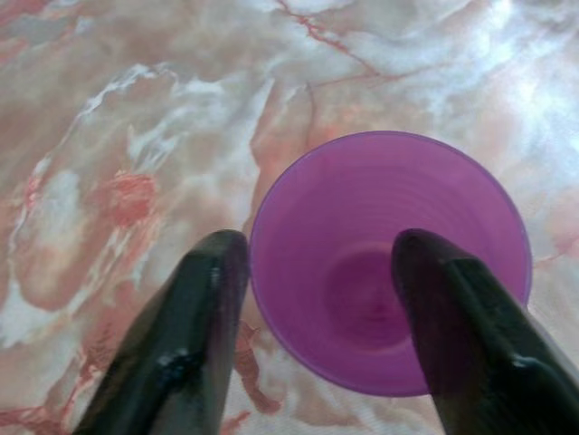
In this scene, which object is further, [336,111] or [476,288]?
[336,111]

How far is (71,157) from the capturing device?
10.22 inches

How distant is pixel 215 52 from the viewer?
10.88 inches

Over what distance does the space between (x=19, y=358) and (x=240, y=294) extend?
187mm

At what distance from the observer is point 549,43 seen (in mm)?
218

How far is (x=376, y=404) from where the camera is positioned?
16.1cm

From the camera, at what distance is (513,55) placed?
0.220 metres

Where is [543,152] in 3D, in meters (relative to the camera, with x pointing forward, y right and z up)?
(0.193, 0.133, 0.035)

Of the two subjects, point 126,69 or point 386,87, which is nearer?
point 386,87

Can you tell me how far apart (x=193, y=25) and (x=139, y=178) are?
0.461 ft

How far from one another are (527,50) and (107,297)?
0.948ft

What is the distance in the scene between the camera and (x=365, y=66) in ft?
0.787

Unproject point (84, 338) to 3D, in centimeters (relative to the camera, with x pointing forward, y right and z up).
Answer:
(20.4, -11.5, -6.6)

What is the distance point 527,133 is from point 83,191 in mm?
272

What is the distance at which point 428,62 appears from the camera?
23.1 cm

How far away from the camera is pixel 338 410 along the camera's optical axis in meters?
0.163

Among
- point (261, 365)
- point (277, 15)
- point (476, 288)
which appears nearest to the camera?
point (476, 288)
